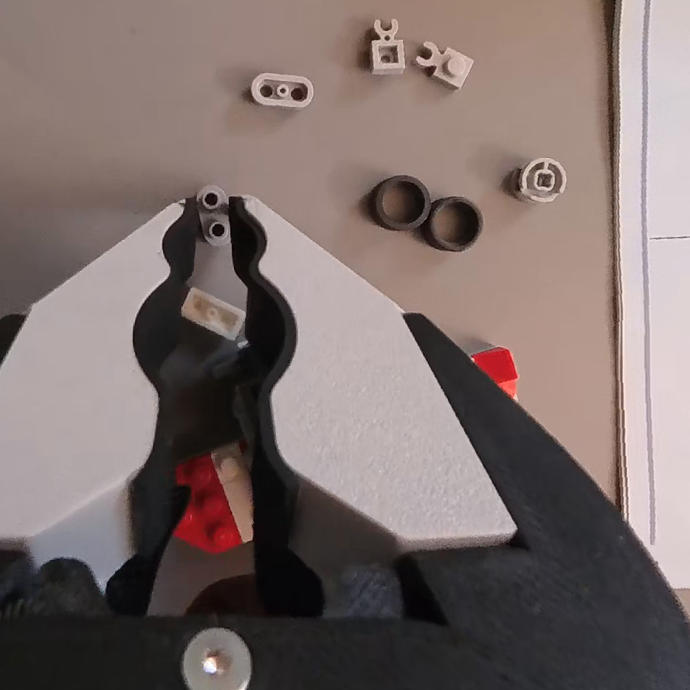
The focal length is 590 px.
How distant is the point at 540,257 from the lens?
172 mm

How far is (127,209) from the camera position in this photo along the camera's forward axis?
14.5 cm

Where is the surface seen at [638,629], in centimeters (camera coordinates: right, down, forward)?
(2.6, 2.6, 7.0)

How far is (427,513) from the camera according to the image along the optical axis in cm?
7.4

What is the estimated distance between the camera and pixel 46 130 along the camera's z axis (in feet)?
0.446

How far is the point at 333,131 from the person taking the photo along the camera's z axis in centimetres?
15.3

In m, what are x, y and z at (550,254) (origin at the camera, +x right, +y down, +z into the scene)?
(0.051, -0.027, 0.173)

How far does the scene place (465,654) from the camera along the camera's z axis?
0.196 ft

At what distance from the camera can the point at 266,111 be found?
0.148 metres

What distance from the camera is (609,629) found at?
6.9 cm

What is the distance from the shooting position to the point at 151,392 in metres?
0.079

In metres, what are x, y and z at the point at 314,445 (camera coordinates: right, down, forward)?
(-0.005, 0.012, 0.078)
